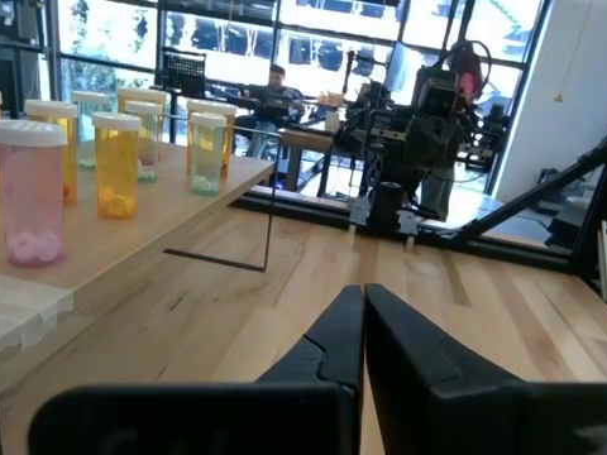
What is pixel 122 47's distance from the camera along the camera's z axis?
4.188 m

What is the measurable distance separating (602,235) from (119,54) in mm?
4599

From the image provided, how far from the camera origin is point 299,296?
498 millimetres

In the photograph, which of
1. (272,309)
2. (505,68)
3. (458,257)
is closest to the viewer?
(272,309)

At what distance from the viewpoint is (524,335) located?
0.483 m

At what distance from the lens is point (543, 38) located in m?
3.949

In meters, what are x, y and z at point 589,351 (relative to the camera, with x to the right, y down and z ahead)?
(0.344, 0.150, 0.469)

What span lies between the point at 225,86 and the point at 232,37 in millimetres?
466

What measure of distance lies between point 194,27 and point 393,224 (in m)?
4.054

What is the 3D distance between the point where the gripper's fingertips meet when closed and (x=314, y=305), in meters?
0.381

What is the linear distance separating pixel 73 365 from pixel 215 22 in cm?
429.7

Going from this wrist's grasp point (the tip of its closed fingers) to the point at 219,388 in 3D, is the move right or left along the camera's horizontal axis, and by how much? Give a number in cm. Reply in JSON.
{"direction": "left", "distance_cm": 2.3}

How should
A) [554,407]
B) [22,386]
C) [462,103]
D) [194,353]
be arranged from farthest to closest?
[462,103]
[194,353]
[22,386]
[554,407]

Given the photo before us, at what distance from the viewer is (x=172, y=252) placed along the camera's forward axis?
22.13 inches

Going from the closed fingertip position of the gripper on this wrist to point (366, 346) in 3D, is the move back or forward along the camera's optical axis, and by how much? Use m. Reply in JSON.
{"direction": "back", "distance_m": 0.020}

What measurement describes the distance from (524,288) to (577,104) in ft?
14.312

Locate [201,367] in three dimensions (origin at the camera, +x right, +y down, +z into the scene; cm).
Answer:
(-8.8, 12.1, 35.7)

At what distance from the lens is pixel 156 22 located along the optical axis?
13.398 ft

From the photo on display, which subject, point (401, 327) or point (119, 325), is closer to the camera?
point (401, 327)

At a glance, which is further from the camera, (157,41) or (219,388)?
(157,41)

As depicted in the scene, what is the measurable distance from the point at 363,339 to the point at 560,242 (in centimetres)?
89.6

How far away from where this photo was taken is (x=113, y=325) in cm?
39.4

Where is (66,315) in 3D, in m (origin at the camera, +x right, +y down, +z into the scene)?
(-0.095, 0.035, 0.167)

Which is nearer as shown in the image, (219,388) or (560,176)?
(219,388)

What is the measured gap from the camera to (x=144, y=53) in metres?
4.178

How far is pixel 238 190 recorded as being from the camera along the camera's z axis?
375 millimetres

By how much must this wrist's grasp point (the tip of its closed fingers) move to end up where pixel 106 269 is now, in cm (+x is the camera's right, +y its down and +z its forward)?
(-10.8, 0.0, 8.9)
